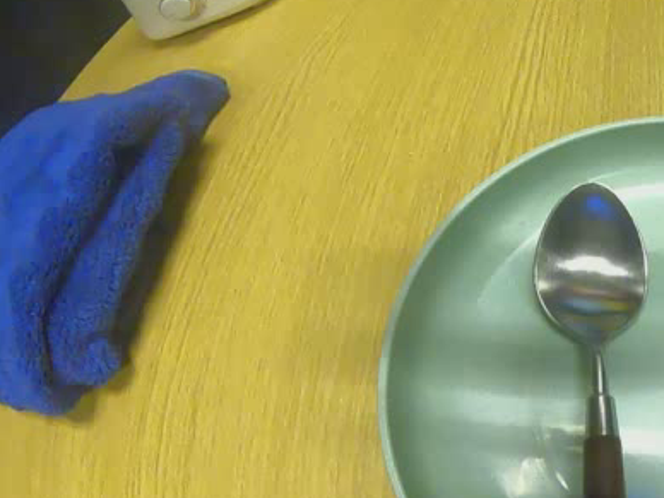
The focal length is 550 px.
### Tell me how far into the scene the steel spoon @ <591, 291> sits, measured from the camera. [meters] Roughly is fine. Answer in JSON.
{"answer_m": 0.15}

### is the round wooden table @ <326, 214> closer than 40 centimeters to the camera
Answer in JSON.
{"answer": true}

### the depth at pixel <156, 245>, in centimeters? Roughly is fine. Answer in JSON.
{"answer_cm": 26}

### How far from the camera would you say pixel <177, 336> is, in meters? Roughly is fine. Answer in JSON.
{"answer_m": 0.23}

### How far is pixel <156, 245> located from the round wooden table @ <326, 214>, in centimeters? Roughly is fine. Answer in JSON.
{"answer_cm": 9}

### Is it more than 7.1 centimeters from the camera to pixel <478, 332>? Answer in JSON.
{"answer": true}

